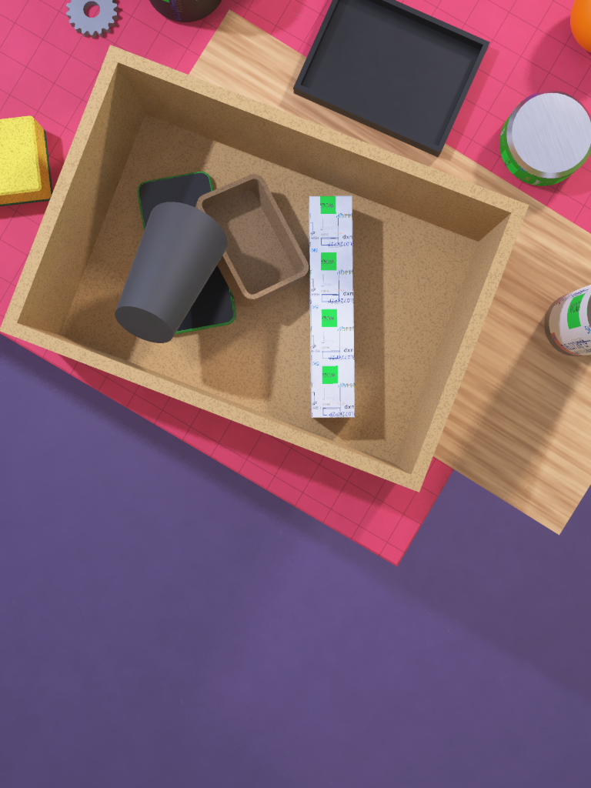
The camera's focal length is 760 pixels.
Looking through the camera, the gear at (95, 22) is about 76.1 centimeters away.
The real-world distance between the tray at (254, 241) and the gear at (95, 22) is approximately 27.1 centimeters.
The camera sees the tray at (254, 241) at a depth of 75.1 centimeters.
